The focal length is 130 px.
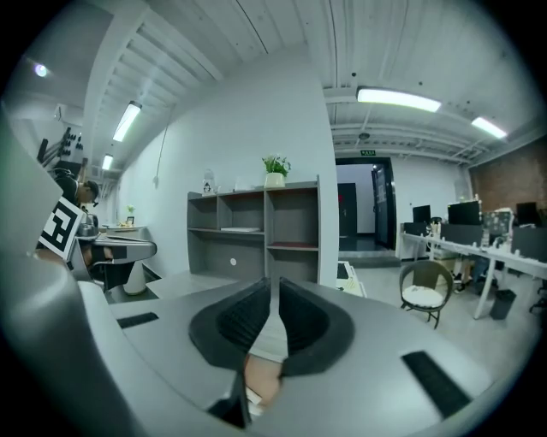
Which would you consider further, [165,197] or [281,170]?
[165,197]

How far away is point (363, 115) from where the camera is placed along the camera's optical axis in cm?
153.9

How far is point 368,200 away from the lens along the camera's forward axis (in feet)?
10.359

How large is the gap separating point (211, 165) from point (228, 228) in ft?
1.850

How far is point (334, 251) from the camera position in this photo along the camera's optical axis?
2.015 feet

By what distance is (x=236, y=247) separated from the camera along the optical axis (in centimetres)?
81.2

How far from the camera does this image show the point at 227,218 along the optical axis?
78.2 cm

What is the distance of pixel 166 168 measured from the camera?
46.25 inches

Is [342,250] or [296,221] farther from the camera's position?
[342,250]

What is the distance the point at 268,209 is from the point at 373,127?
2.561 meters

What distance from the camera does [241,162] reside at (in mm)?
803

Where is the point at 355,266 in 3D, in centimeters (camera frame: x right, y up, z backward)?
(180.1, -106.0, -246.7)

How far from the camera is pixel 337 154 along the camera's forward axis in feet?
9.169

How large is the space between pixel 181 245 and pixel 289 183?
1.092 m

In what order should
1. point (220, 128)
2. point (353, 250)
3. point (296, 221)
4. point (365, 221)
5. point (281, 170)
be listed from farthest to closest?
point (365, 221), point (353, 250), point (220, 128), point (296, 221), point (281, 170)

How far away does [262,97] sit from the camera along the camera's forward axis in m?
0.762

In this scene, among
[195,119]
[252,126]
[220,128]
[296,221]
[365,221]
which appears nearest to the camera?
[296,221]

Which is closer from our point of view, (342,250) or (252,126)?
(252,126)

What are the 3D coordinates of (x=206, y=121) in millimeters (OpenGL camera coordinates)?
(-626, 903, -959)

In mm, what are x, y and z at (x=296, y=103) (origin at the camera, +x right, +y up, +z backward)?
(152, 765, -676)

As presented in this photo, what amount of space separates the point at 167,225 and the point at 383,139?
13.411ft

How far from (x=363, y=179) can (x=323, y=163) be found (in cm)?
355.7

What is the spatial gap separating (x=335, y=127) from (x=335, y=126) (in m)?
0.016
